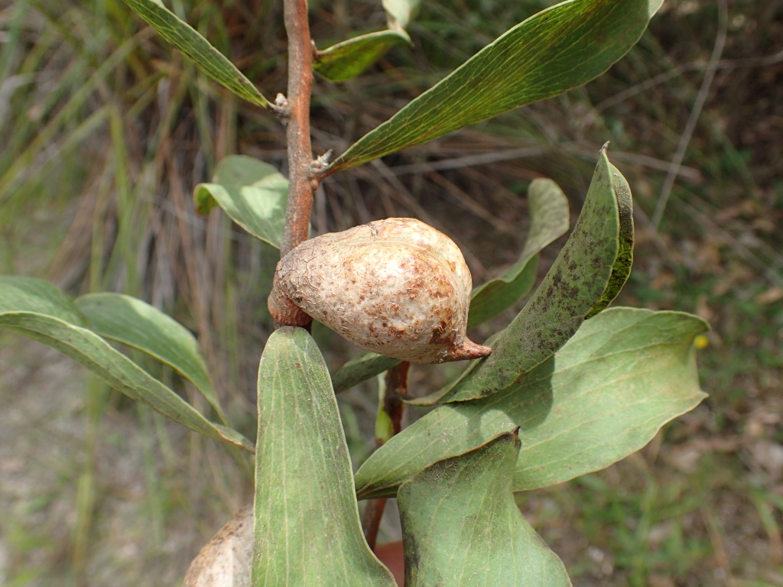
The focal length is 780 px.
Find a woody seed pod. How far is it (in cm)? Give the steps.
Pixel: (381, 290)
Endpoints: (278, 268), (467, 307)
Span in pixels = sqrt((467 - 278)**2 + (307 - 268)**2) = 193 px
Real span ~ 2.7 cm
Depth = focal length * real span / span in pixels = 780 * 2.7 / 193 = 10.9 cm
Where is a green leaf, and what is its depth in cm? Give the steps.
Pixel: (565, 404)
Endpoints: (359, 486), (706, 326)
Span in pixels = sqrt((706 - 359)**2 + (486 - 326)**2) = 382 px
Real span ~ 6.1 cm
Depth = focal length * real span / span in pixels = 780 * 6.1 / 382 = 12.5 cm
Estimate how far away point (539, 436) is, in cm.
12.4
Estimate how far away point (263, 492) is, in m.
0.108
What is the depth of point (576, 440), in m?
0.123
